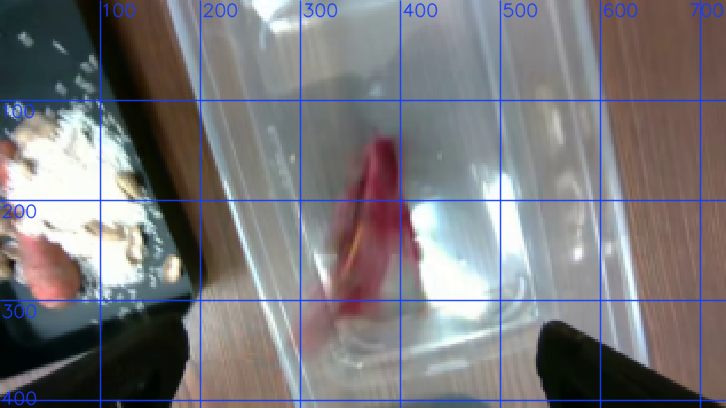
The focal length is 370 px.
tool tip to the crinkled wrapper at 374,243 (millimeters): 197
